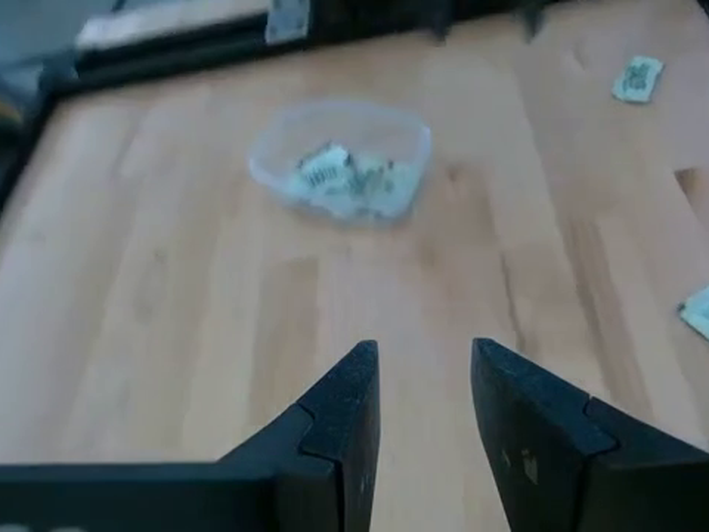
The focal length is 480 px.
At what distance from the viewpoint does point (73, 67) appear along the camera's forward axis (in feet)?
1.993

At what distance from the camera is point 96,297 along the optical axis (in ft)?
1.380

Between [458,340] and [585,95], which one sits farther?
[585,95]

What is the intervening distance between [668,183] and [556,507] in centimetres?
36.8

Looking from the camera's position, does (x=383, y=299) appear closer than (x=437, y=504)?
No

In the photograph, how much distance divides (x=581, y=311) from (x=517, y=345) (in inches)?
1.95

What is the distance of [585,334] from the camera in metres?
0.305

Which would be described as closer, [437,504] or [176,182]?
[437,504]

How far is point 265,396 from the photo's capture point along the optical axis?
335mm

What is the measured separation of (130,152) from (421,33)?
34.0 cm

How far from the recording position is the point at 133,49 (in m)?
0.608

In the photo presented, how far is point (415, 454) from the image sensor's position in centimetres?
29.1

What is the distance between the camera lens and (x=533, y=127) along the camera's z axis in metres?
0.411

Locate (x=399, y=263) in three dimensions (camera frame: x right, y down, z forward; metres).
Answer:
(0.035, -0.002, 0.368)

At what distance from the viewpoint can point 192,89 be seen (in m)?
0.560

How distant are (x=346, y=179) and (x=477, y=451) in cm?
23.6

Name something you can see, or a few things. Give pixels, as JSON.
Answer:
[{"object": "clear tub", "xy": [341, 160]}]

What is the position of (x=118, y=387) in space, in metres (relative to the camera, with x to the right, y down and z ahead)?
(-0.177, 0.092, 0.366)
